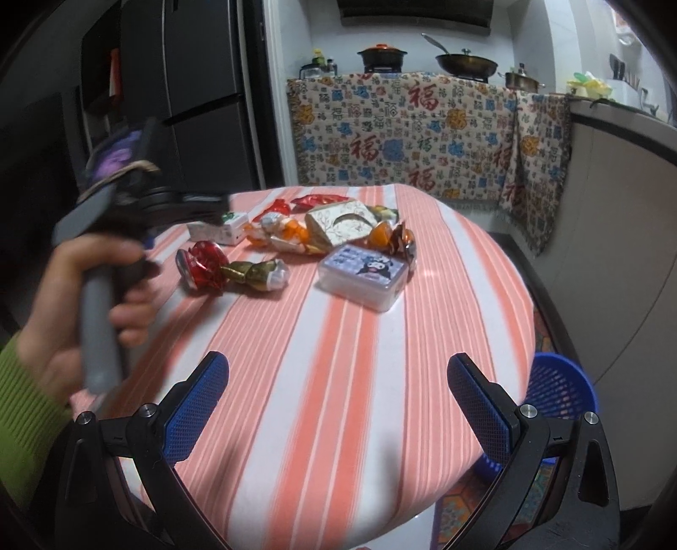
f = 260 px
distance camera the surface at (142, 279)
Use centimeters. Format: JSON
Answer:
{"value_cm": 14.3}
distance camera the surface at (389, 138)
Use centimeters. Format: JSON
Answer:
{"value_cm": 93.4}
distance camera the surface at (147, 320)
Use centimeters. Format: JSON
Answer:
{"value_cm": 13.9}
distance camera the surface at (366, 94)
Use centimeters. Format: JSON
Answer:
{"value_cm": 83.5}
